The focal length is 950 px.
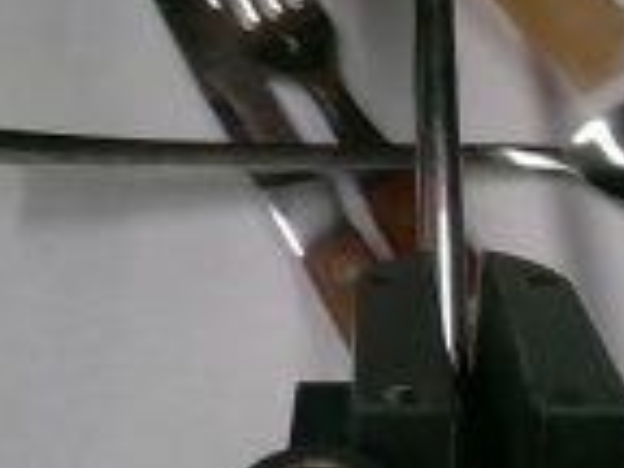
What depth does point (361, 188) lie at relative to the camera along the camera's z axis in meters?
0.198

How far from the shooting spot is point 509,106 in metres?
0.210

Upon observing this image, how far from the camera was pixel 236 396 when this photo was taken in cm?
18.4

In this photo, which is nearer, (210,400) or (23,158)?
(210,400)

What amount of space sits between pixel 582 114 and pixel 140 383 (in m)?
0.110

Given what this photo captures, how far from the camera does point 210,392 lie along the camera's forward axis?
185 millimetres

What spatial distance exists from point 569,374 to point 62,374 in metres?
0.139

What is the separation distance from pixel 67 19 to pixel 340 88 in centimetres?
8.1

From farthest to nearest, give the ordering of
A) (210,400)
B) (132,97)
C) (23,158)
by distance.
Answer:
(132,97) → (23,158) → (210,400)

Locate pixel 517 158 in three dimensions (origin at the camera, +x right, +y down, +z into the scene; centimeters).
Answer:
(4.4, -1.6, 19.9)

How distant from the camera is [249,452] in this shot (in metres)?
0.177

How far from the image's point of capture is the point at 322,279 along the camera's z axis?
7.27 inches

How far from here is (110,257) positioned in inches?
8.16

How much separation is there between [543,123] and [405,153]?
0.109 feet

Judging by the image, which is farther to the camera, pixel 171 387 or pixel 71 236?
pixel 71 236

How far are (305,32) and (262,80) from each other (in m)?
0.018

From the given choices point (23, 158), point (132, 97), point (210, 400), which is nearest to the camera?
point (210, 400)

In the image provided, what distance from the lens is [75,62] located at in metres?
0.241

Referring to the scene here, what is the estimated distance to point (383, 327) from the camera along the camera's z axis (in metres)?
0.087

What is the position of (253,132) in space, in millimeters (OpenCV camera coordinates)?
(-13, -23, 212)

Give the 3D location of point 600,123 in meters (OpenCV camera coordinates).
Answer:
(0.061, -0.023, 0.197)

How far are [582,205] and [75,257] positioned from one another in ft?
0.358
